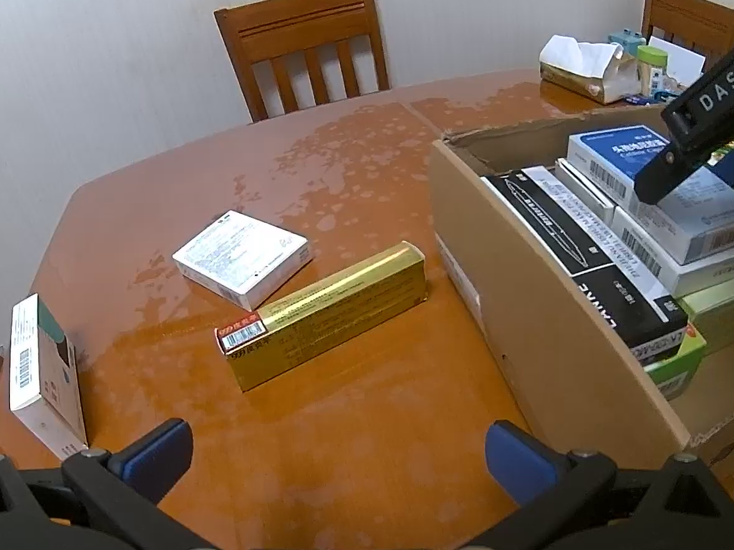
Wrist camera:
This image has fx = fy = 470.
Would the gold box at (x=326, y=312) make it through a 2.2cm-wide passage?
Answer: no
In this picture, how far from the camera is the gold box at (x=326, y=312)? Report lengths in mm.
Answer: 272mm
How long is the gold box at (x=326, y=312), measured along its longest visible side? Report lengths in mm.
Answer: 132mm
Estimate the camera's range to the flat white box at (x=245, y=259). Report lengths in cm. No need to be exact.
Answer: 35cm
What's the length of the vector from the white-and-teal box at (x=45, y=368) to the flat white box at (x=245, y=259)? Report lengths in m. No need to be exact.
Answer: 0.17m
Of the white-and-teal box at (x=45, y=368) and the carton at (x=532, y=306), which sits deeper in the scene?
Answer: the white-and-teal box
